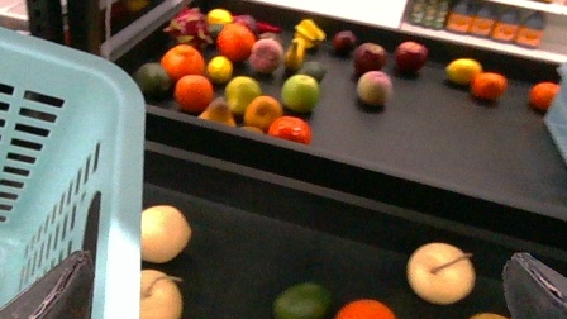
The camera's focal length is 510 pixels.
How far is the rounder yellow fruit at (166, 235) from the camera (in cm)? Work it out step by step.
Real size: about 7.8 cm
Edge pixels: (166, 205), (166, 261)
Size in the image = 261 - 205 = 56 px
Distance = focal length * real size / size in the image = 510 * 7.8 / 56 = 71.0 cm
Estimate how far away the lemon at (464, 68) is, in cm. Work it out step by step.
Real size: about 8.1 cm
Edge pixels: (452, 81), (473, 59)
Size in the image = sqrt((473 - 452)^2 + (81 - 59)^2) = 30 px
Distance = focal length * real size / size in the image = 510 * 8.1 / 30 = 137.7 cm
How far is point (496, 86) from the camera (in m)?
1.286
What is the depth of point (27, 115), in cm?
33.3
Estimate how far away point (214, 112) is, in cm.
100.4
